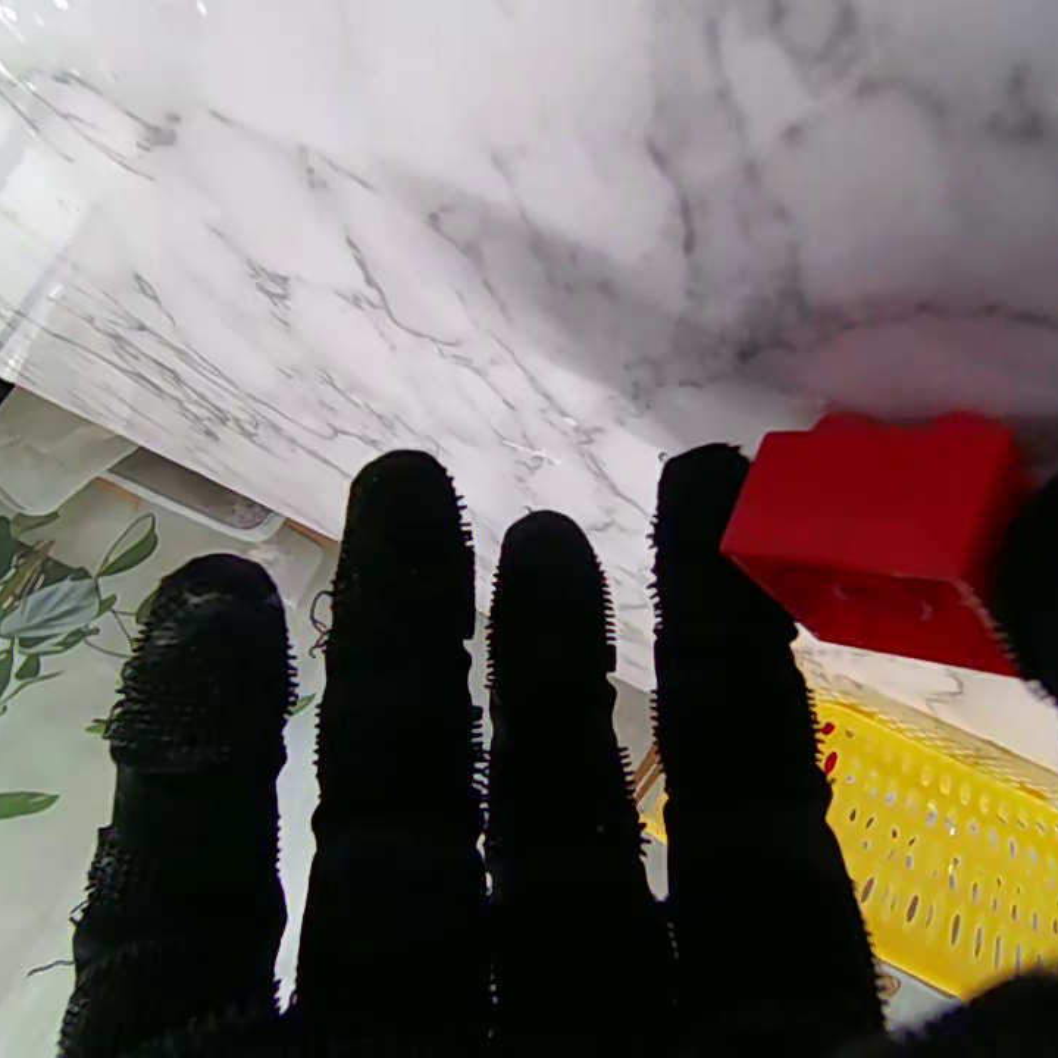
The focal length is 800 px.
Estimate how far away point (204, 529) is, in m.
0.77
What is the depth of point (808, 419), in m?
0.11
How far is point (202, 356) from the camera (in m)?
0.25
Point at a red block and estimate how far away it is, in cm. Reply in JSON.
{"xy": [875, 509], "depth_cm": 8.9}
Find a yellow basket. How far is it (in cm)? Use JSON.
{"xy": [967, 861], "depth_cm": 24.9}
